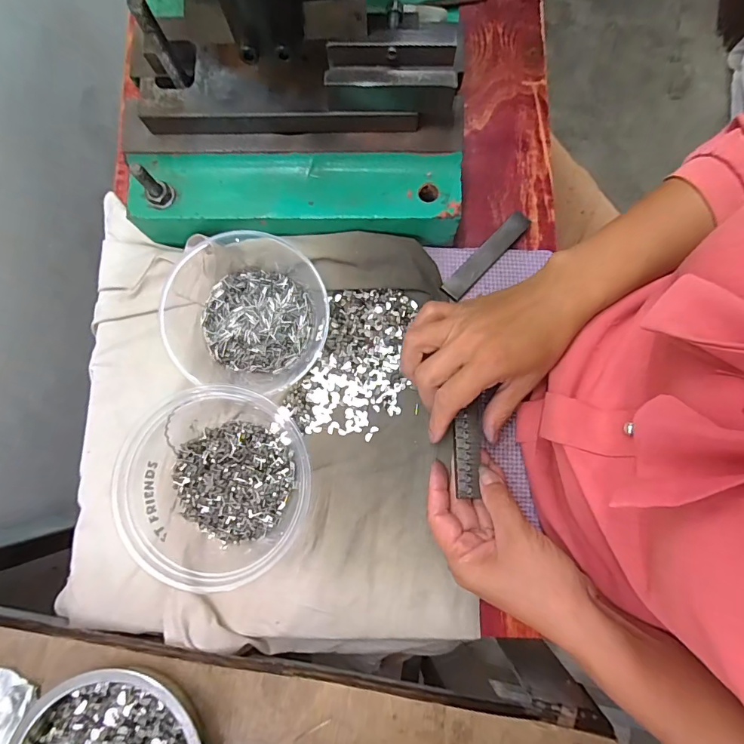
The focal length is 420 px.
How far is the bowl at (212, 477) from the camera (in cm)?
32.3
